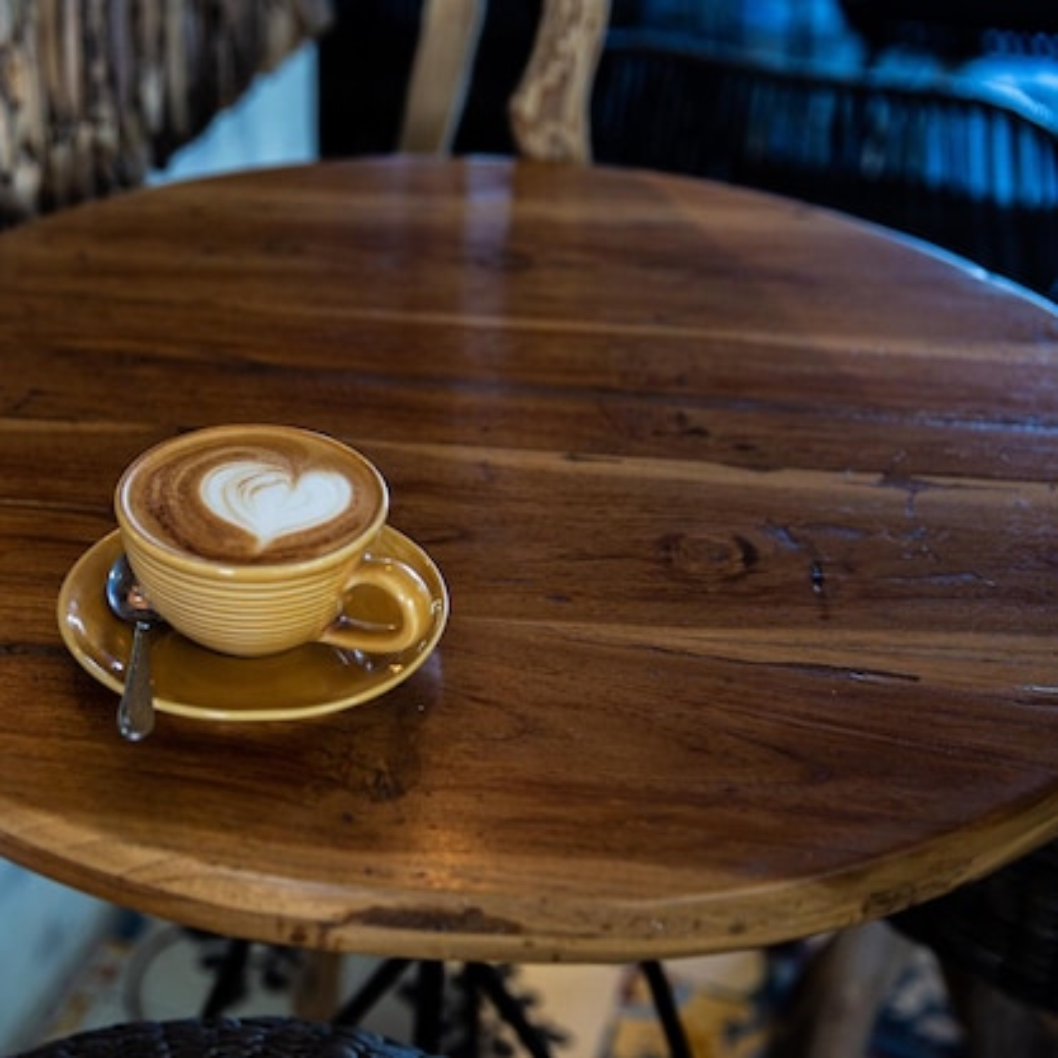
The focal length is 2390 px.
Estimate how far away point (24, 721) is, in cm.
92.6
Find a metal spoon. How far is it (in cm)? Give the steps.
Pixel: (138, 666)
Edge pixels: (123, 554), (140, 739)
Apparent size = √((140 − 123)² + (739 − 554)²) = 186 px
Physical size ≈ 7.2 cm
Depth = focal length × physical size / apparent size = 2390 × 7.2 / 186 = 92.5 cm
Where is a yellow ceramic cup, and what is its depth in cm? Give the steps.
Pixel: (267, 541)
Edge pixels: (120, 485), (432, 607)
Apparent size = √((432 − 120)² + (607 − 485)²) = 335 px
Physical size ≈ 12.9 cm
Depth = focal length × physical size / apparent size = 2390 × 12.9 / 335 = 92.0 cm
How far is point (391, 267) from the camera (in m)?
1.293
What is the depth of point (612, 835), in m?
0.881
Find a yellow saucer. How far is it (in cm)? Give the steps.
Pixel: (239, 676)
Edge pixels: (62, 635), (422, 660)
Apparent size = √((422 − 62)² + (660 − 635)²) = 361 px
Physical size ≈ 14.2 cm
Depth = focal length × physical size / apparent size = 2390 × 14.2 / 361 = 94.0 cm
